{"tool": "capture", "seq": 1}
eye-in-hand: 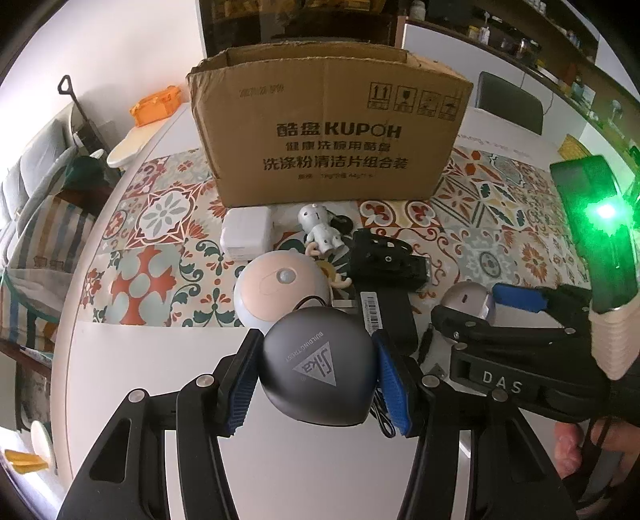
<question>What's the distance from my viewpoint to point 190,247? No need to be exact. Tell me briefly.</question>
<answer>Roughly 9 inches.</answer>
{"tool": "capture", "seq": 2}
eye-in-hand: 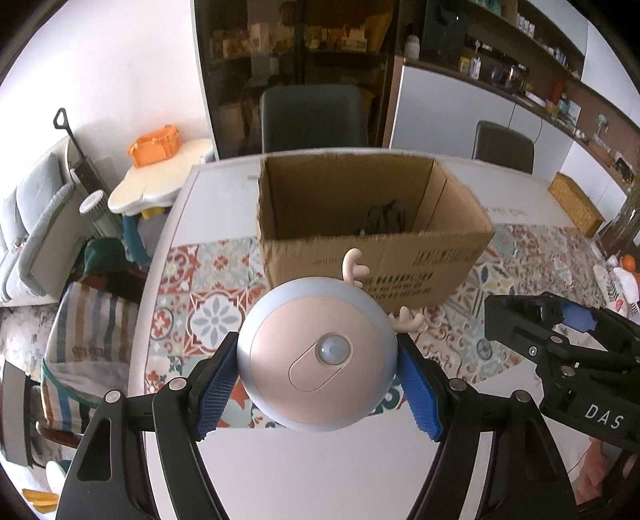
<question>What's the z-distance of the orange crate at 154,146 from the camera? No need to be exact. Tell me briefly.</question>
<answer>Approximately 40 inches.</answer>
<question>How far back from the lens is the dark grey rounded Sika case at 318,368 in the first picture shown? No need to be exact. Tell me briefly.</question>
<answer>Roughly 4 inches from the viewpoint.</answer>
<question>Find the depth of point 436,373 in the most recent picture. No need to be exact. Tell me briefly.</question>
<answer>Around 3 inches.</answer>
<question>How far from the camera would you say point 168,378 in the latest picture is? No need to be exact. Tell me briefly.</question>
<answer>Roughly 10 inches.</answer>
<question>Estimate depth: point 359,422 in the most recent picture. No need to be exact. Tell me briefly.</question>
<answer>About 9 inches.</answer>
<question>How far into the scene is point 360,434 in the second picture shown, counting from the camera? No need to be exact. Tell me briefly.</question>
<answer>Estimated at 9 inches.</answer>
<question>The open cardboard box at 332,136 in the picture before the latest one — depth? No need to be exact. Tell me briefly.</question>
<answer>It's roughly 7 inches from the lens.</answer>
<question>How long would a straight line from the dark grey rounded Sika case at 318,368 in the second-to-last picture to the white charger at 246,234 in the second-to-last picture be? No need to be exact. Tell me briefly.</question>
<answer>Close to 5 inches.</answer>
